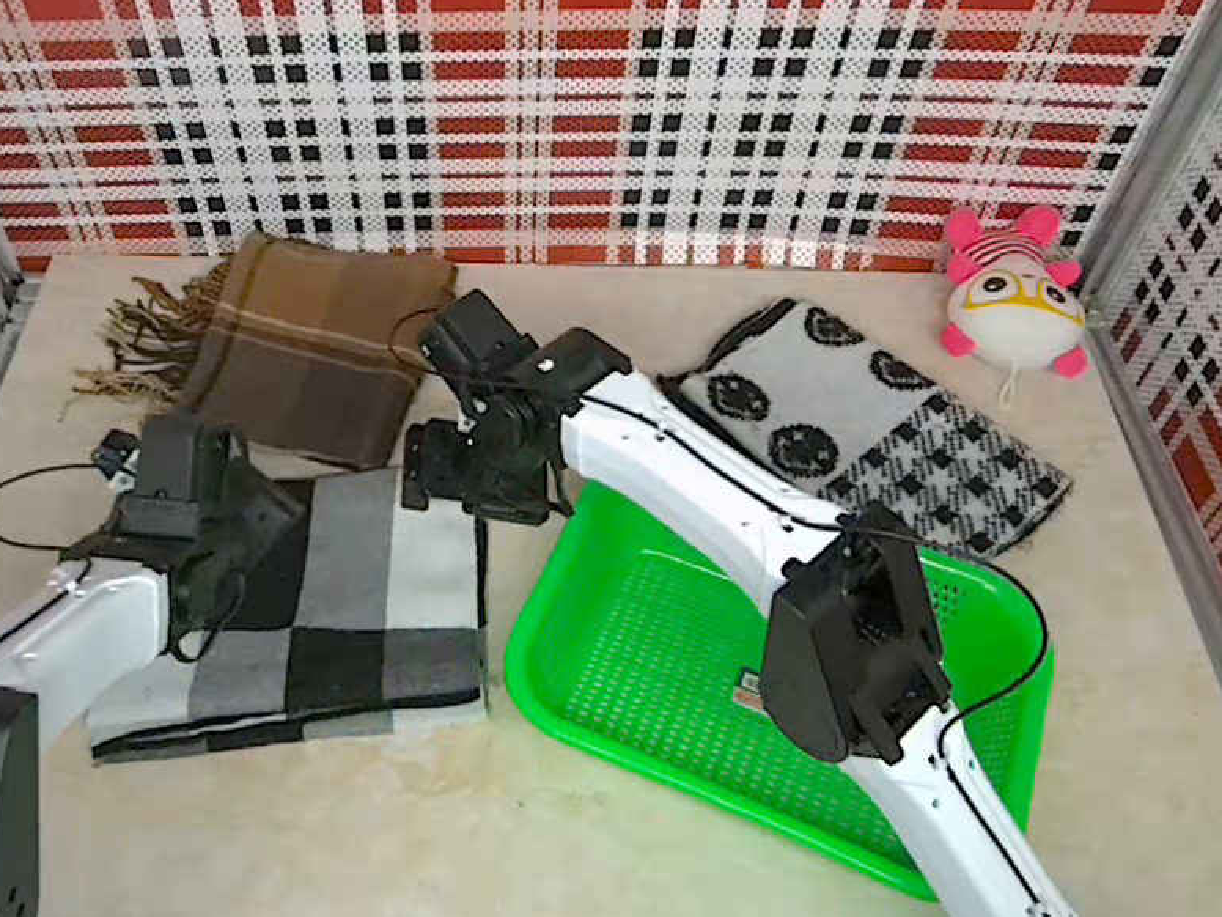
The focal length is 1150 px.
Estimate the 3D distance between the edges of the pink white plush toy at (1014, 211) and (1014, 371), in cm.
19.7
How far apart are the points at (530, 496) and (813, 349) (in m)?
0.37
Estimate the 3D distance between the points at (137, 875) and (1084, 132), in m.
1.09
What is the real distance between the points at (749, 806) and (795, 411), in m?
0.40
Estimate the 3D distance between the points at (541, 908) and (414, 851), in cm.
10.3
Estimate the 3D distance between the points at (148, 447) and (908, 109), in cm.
80.4
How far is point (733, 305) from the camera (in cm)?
122.5
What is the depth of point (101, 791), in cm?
87.9
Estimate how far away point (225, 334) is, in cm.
114.8
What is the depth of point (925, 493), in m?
1.01
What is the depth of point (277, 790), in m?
0.89
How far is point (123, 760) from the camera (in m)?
0.90
